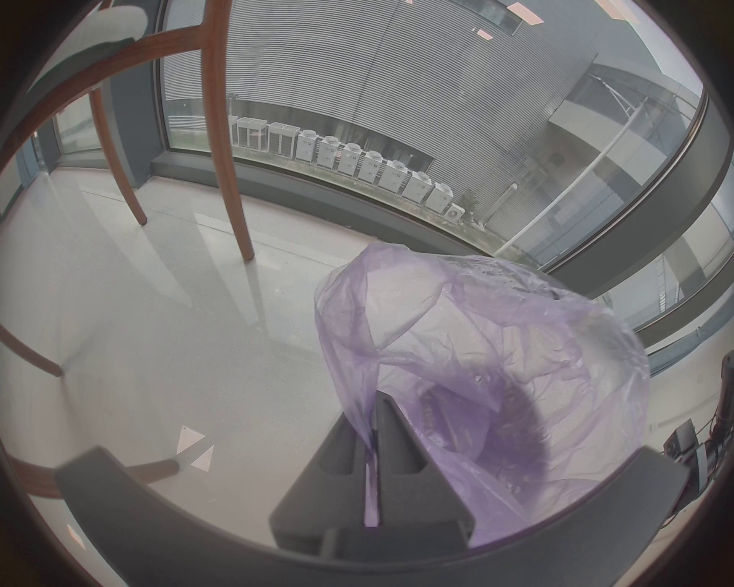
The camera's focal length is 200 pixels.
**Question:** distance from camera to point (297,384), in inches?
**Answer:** approximately 12.1 in

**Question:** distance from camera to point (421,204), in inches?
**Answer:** approximately 20.4 in

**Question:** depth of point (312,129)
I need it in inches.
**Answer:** approximately 15.2 in

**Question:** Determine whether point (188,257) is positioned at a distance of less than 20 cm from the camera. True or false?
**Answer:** false

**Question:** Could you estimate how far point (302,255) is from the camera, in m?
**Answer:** approximately 0.427 m

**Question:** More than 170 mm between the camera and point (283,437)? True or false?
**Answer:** true

